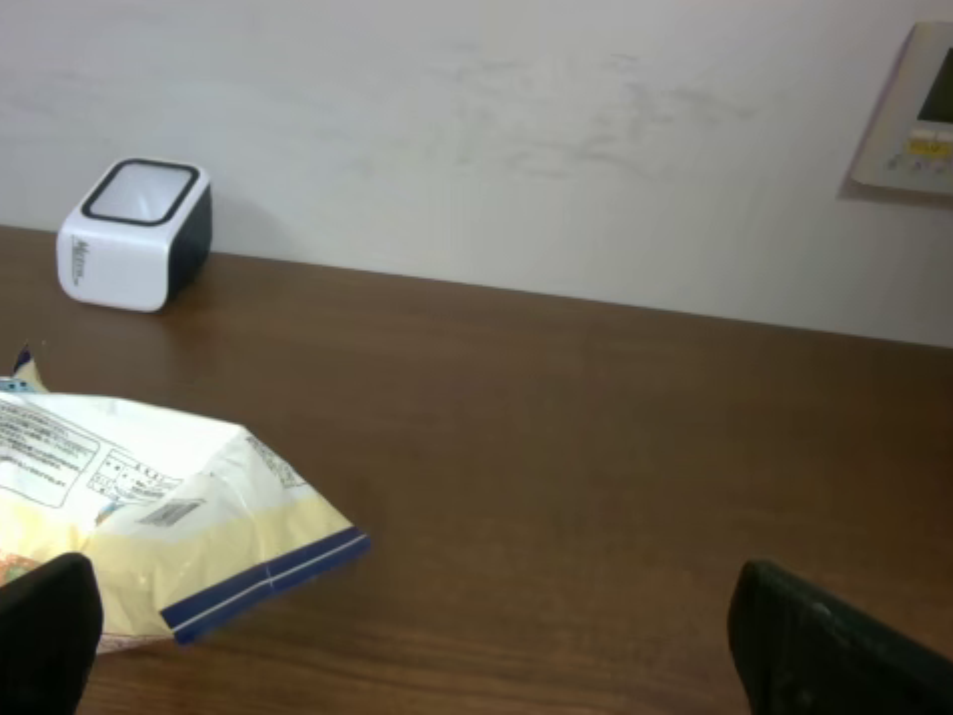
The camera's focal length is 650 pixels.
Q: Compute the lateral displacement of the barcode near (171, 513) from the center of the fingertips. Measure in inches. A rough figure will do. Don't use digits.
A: Left by four inches
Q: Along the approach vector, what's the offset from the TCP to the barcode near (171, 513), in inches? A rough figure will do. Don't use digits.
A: Five inches
